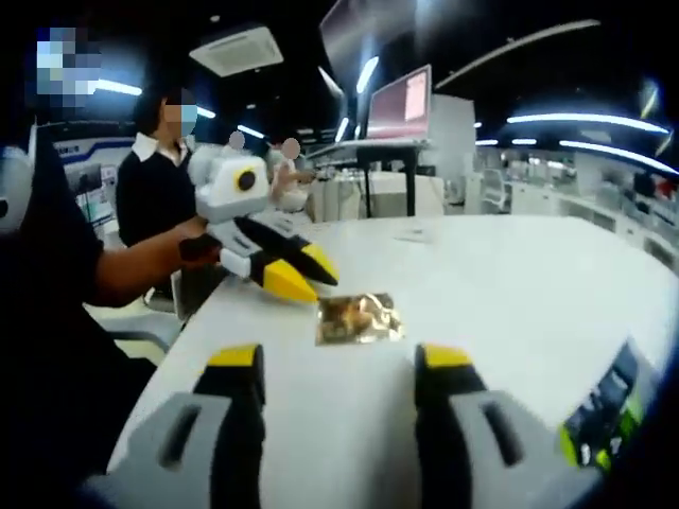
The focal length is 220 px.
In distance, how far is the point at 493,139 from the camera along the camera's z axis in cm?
362.7

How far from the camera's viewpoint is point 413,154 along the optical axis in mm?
607

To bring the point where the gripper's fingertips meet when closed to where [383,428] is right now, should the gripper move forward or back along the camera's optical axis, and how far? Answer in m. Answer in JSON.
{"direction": "back", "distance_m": 0.044}

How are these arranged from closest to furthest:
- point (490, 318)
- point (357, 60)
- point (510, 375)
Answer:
point (510, 375) < point (490, 318) < point (357, 60)

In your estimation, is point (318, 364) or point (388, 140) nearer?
point (318, 364)

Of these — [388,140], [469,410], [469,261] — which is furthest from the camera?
[388,140]

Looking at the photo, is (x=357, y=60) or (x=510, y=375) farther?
(x=357, y=60)

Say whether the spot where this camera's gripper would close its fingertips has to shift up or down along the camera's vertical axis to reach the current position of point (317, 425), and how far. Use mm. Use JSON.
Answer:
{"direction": "down", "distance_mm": 35}

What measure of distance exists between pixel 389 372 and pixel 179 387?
0.140m

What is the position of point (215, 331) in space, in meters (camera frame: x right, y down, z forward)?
(-0.104, 0.068, 0.159)

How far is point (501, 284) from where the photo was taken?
0.631 feet

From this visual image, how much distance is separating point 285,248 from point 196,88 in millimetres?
4155

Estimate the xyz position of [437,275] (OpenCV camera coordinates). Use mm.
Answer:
(110, 27, 230)

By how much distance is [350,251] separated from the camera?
0.312m

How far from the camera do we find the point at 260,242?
9.01 inches

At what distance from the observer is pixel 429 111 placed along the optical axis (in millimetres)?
468

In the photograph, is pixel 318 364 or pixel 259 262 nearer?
pixel 318 364

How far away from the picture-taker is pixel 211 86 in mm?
2487

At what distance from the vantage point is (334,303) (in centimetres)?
19.5

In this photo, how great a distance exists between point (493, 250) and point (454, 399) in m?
0.301

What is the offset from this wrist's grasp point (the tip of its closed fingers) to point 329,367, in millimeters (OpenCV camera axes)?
(-17, 19, 0)

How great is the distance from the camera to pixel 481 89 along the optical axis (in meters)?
2.903

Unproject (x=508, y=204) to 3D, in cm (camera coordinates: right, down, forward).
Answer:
(236.6, -64.7, 239.3)

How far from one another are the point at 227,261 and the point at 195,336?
0.076 metres

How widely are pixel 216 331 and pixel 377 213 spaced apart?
195.4 cm

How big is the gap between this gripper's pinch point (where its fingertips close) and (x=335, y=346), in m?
0.026

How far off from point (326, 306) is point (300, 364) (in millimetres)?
68
